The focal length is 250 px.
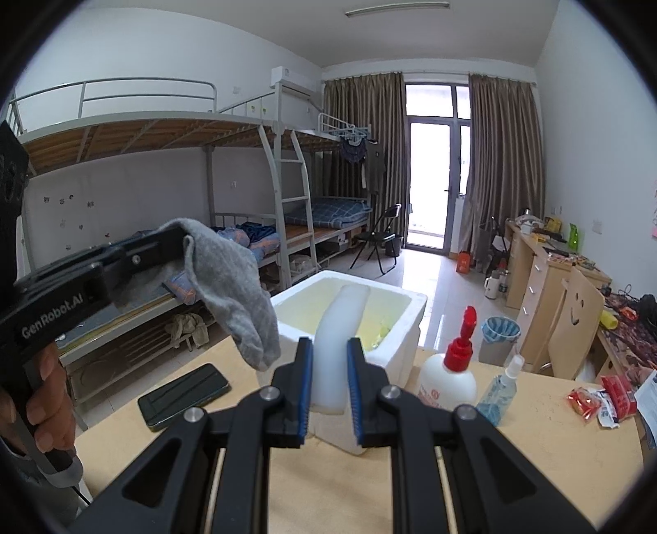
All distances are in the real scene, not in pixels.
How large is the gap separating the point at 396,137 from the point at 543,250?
8.600 ft

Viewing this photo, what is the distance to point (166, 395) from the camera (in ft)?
1.027

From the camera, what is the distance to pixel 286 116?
289.5cm

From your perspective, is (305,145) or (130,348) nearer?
(130,348)

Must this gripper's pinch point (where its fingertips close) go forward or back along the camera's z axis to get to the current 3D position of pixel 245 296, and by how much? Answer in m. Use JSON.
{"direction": "forward", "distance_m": 0.028}

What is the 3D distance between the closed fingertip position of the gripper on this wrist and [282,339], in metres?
0.129

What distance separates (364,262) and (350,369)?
3.046 metres

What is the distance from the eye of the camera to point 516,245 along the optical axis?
6.280 feet

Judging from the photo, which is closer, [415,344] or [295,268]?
[415,344]

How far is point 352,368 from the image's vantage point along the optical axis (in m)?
0.098

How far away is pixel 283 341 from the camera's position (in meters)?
0.246

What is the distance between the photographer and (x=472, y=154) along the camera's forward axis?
2.625 metres

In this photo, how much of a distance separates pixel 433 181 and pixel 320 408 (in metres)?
3.739

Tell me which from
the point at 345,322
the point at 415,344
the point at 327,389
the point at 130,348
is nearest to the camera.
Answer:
the point at 327,389

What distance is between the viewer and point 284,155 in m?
3.076

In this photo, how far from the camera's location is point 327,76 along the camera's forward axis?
3.154 m

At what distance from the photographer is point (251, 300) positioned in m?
0.160

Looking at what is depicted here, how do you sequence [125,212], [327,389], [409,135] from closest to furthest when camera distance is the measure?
1. [327,389]
2. [125,212]
3. [409,135]

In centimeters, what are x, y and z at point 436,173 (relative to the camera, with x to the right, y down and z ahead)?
(153.2, -152.1, 313.6)

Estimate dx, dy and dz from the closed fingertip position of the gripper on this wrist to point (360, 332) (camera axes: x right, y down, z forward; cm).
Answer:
(4.8, 4.5, 25.4)

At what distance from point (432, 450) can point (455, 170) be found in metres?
3.733

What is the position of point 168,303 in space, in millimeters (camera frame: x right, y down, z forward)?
(-899, 132, 1203)

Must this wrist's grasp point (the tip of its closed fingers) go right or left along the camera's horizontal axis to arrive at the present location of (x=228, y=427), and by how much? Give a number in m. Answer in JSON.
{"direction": "left", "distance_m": 0.032}

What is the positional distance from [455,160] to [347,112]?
5.817 ft

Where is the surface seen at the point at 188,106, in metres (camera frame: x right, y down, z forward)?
(-1.388, -1.712, 1.750)

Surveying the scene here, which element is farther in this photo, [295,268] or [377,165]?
[377,165]

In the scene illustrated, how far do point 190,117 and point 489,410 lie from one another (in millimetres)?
1660
